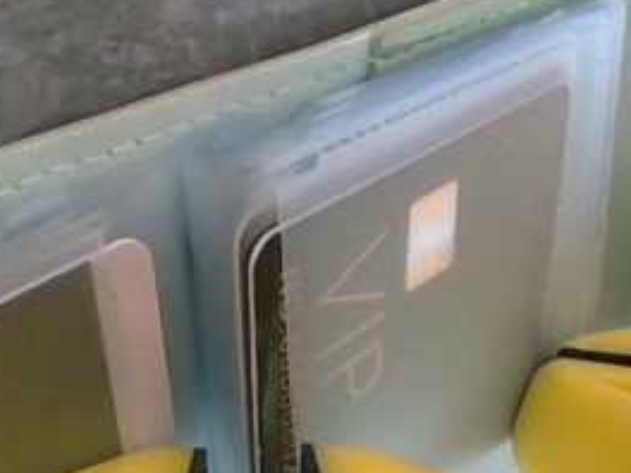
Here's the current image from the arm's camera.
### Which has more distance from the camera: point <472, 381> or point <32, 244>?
Point <472, 381>

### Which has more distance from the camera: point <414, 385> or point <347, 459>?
Point <414, 385>

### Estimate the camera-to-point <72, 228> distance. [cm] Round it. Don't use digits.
Eight centimetres

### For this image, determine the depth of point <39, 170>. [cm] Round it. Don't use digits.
Eight centimetres

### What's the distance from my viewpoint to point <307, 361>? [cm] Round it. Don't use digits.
Ten centimetres

